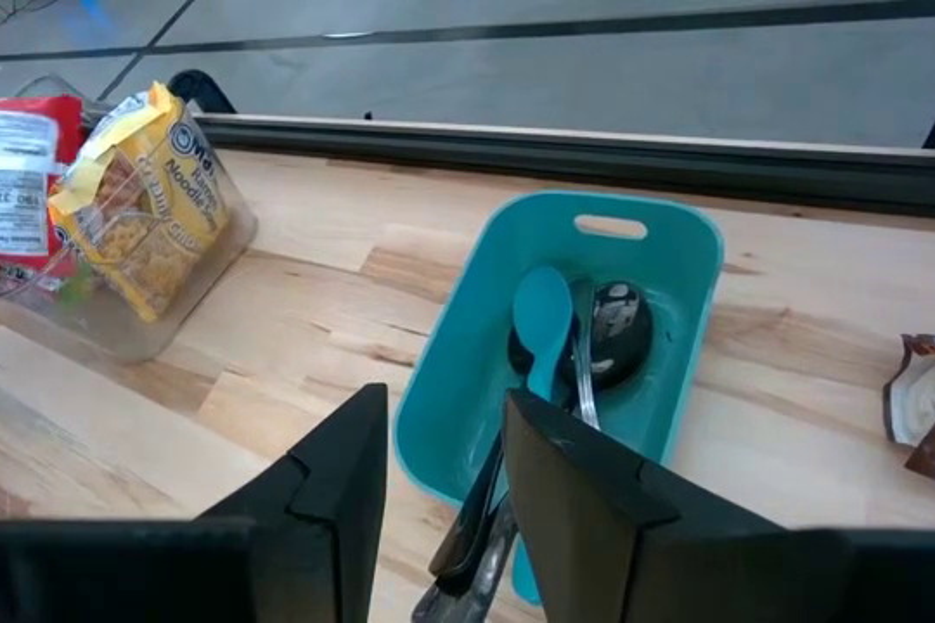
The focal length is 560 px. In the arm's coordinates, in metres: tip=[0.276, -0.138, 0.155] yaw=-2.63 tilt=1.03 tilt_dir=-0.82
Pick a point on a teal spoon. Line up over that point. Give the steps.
Teal spoon: pixel (541, 329)
Going straight down, the gripper lands at: (567, 577)
Offset right in the image: about 0.008 m (measured in the arm's xy plane; from this camera angle, the point appears left of the landing spot)
Offset up in the image: about 0.109 m
Image right, in the arm's axes = (cos(yaw), sin(yaw)) = (cos(-2.63), sin(-2.63)) = (-0.872, -0.490)
Image up, in the arm's axes = (-sin(yaw), cos(yaw)) = (0.490, -0.872)
Move = offset right * image right + offset up * image up = 0.008 * (-0.872, -0.490) + 0.109 * (0.490, -0.872) = (0.046, -0.099) m
Goal = tip + move = (0.276, -0.138) + (0.046, -0.099) = (0.322, -0.237) m
Length of the move = sqrt(0.046^2 + (-0.099)^2) = 0.109 m
Lined up to begin with (within 0.02 m)? 0.109 >= 0.02, so no
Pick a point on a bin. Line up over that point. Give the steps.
Bin: pixel (655, 260)
Going straight down, the gripper lands at: (567, 577)
Offset right in the image: about 0.068 m
Offset up in the image: about 0.131 m
Image right, in the arm's axes = (cos(yaw), sin(yaw)) = (cos(-2.63), sin(-2.63)) = (-0.872, -0.490)
Image up, in the arm's axes = (-sin(yaw), cos(yaw)) = (0.490, -0.872)
Move = offset right * image right + offset up * image up = 0.068 * (-0.872, -0.490) + 0.131 * (0.490, -0.872) = (0.005, -0.148) m
Goal = tip + move = (0.276, -0.138) + (0.005, -0.148) = (0.281, -0.286) m
Length of the move = sqrt(0.005^2 + (-0.148)^2) = 0.148 m
Lined up to begin with (within 0.02 m)? 0.148 >= 0.02, so no
